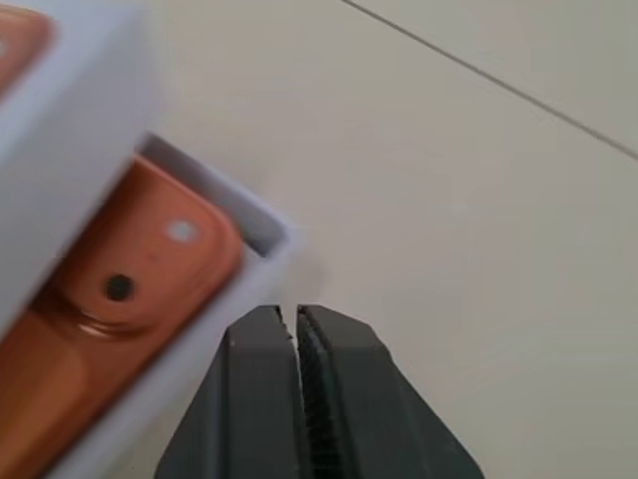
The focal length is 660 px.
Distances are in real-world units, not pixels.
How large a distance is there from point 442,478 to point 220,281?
3.75 inches

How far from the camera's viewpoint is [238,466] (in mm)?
60

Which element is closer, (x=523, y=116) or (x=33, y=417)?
(x=33, y=417)

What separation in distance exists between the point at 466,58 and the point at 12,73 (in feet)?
0.56

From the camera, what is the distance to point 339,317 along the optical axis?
3.52 inches

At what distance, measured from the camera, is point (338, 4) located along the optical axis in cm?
25.3

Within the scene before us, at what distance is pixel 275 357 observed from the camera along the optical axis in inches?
3.04

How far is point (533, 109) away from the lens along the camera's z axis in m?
0.24

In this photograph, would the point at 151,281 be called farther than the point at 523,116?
No

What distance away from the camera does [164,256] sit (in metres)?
0.15

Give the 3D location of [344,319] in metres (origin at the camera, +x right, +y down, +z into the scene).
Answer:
(0.003, 0.011, 0.089)

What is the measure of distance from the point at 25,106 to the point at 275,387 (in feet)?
0.27

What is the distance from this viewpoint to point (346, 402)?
0.07 metres

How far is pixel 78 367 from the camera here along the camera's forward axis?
128mm

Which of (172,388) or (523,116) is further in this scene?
(523,116)

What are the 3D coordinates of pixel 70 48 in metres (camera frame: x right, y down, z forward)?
(-0.051, -0.039, 0.130)

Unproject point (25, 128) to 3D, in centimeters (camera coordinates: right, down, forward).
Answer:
(-5.5, -2.1, 11.8)

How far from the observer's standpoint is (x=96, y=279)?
13.8 cm

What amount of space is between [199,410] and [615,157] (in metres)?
0.20

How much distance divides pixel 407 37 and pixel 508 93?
0.04 m

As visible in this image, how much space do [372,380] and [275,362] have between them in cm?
1.1
